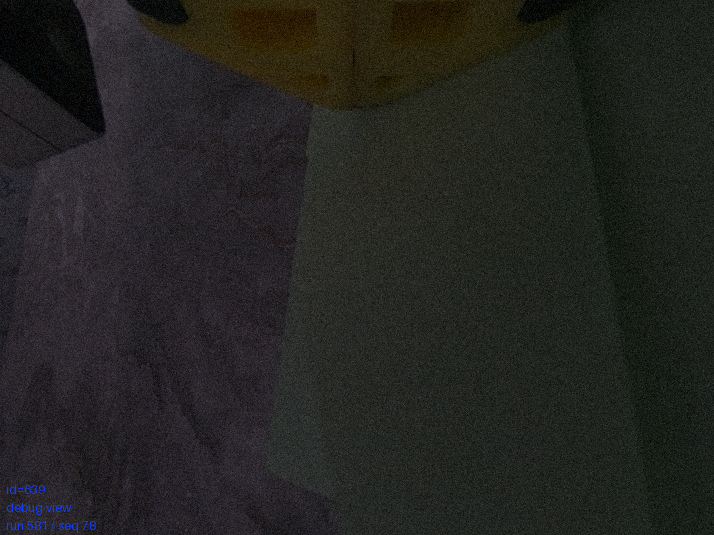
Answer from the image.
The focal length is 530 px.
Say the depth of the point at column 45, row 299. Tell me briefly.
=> The depth is 34.4 centimeters.
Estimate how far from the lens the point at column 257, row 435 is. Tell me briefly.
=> Looks like 11.2 centimeters.
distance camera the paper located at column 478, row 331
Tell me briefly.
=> 6.6 centimeters, roughly.
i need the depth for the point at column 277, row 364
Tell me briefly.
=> That's 11.0 centimeters.
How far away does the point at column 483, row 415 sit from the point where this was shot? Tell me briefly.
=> Around 6.4 centimeters.
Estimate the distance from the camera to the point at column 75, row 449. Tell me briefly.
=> 22.7 centimeters.
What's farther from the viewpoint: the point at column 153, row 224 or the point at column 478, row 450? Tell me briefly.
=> My answer is the point at column 153, row 224.
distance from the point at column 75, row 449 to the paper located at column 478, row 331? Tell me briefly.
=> About 22.3 centimeters, straight-line.
